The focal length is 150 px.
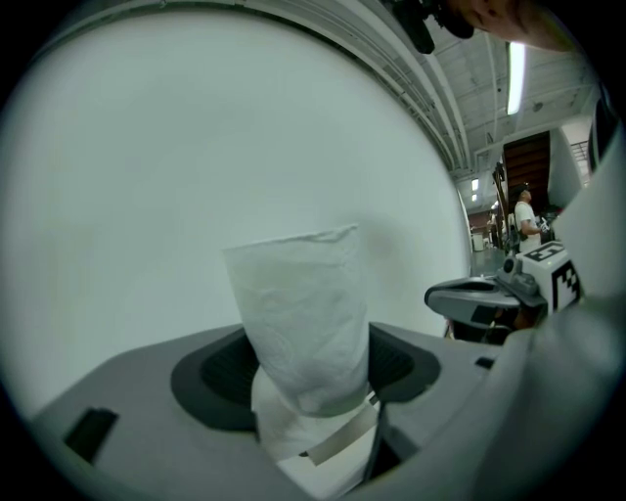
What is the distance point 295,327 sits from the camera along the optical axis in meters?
0.078

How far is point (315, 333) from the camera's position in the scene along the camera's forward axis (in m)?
0.077

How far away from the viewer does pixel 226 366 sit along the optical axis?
0.211 ft

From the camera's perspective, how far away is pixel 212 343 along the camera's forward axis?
6.5 cm

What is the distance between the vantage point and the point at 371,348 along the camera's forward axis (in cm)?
9.0

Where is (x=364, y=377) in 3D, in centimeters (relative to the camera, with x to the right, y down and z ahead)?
(3.9, 9.5, 8.8)

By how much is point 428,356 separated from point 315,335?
0.198ft

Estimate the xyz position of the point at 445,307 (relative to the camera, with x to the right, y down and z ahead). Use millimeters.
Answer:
(136, 58, 116)

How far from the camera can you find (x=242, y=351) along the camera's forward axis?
3.18 inches

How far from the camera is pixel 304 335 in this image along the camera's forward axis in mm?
77

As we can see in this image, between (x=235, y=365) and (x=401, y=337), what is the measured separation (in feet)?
0.342

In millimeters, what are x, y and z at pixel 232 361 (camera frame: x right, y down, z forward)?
(-48, 66, 70)

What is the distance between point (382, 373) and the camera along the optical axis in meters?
0.075

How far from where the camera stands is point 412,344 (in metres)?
0.063
